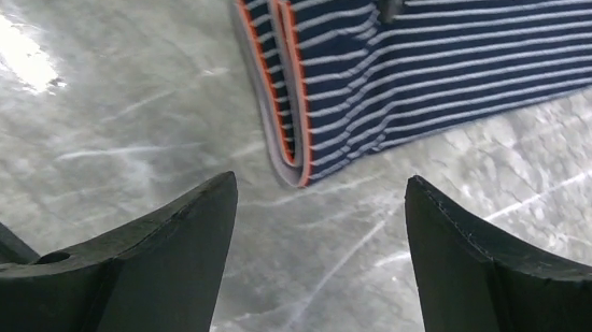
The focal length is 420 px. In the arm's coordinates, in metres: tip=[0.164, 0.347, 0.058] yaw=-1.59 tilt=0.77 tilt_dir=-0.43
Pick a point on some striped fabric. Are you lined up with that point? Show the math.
Striped fabric: pixel (526, 16)
Going straight down, the gripper lands at: (304, 172)
Gap right in the image: about 0.122 m
Gap up in the image: about 0.063 m
Image right, in the arm's axes = (cos(yaw), sin(yaw)) = (cos(-1.59), sin(-1.59)) = (-0.019, -1.000)
Image up, in the arm's axes = (-sin(yaw), cos(yaw)) = (1.000, -0.019)
Move = gap right * image right + gap up * image up = 0.122 * (-0.019, -1.000) + 0.063 * (1.000, -0.019) = (0.061, -0.123) m
New position = tip + move = (0.164, 0.347) + (0.061, -0.123) = (0.225, 0.224) m
Distance to move = sqrt(0.061^2 + (-0.123)^2) = 0.137 m
Lined up (within 0.02 m)? 0.137 >= 0.02, so no
